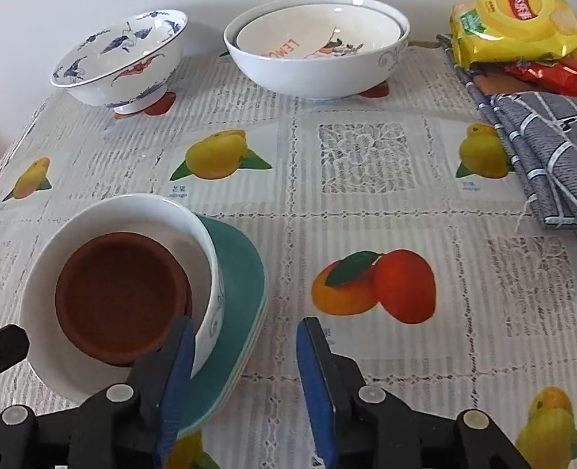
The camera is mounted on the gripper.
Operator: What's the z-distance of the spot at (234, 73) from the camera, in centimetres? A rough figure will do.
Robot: Depth: 41 centimetres.
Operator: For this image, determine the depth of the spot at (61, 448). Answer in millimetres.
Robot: Looks like 57 millimetres.
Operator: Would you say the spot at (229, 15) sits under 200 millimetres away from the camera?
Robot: no
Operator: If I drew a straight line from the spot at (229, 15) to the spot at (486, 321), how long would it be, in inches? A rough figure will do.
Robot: My estimate is 18 inches.
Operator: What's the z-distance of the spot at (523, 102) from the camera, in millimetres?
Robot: Roughly 251 millimetres.
